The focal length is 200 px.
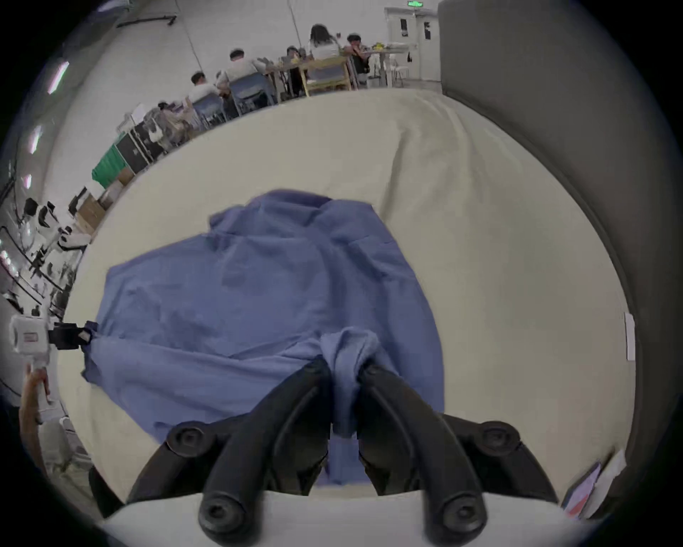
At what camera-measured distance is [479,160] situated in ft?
0.891

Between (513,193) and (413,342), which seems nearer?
(413,342)

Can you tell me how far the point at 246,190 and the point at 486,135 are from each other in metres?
0.549

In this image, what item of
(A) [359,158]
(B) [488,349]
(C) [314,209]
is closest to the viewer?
(B) [488,349]

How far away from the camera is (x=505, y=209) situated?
21.0 centimetres

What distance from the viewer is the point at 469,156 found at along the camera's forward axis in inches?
10.96

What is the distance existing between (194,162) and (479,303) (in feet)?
2.718

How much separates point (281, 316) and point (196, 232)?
0.757ft

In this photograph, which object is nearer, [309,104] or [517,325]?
[517,325]

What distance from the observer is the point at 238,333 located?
19.6 cm

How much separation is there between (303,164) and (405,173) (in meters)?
0.176

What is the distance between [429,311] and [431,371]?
5.6cm

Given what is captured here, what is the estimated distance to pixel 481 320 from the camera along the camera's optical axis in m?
0.152

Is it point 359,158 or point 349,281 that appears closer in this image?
point 349,281

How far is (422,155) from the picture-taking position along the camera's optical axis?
0.289m

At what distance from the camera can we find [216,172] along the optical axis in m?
0.395

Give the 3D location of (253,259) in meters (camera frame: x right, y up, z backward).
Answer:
(-0.108, 0.018, -0.234)

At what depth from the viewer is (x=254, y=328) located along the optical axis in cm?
19.7

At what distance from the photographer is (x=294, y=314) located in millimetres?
199

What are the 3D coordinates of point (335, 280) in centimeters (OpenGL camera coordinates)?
(-0.6, -0.7, -21.2)

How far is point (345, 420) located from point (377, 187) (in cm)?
26.2

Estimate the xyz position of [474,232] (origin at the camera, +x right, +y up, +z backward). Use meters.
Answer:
(0.155, 0.049, -0.200)

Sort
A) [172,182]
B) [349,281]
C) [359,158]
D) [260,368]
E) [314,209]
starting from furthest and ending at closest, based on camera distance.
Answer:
[172,182]
[359,158]
[314,209]
[349,281]
[260,368]
